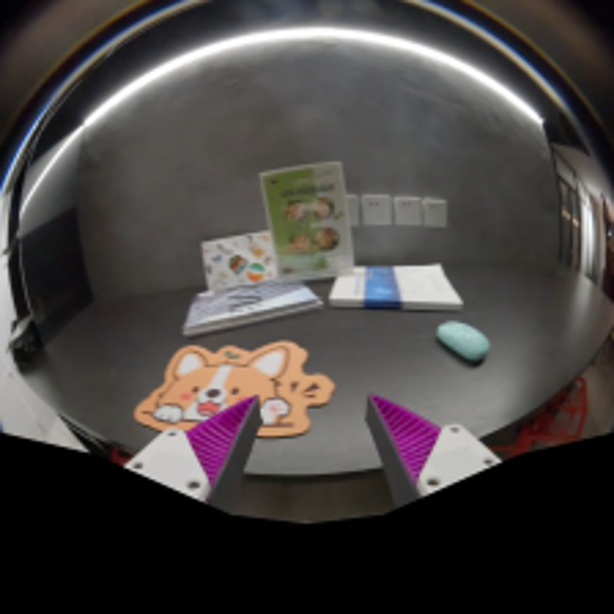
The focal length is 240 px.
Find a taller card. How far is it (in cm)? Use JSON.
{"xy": [308, 217], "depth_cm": 59.4}
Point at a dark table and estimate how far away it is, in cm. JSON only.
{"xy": [412, 371], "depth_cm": 31.1}
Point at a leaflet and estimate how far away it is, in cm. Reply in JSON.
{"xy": [242, 261], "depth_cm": 67.8}
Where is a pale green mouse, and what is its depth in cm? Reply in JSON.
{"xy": [464, 341], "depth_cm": 31.4}
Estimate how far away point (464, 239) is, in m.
0.674
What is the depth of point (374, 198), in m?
0.633
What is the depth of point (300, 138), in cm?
56.5
